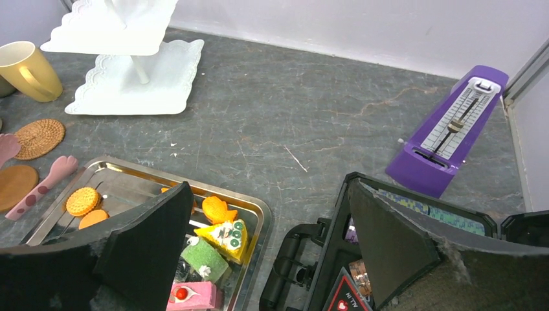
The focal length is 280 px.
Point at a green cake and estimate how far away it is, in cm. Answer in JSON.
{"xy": [201, 255], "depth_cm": 36.2}
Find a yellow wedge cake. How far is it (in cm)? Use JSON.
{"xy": [225, 234], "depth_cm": 38.4}
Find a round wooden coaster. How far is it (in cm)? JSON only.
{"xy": [41, 135], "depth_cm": 53.9}
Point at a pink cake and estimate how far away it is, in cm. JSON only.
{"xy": [195, 295], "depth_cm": 34.8}
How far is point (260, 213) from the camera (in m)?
0.436
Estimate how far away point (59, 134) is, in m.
0.540
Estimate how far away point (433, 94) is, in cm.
58.9
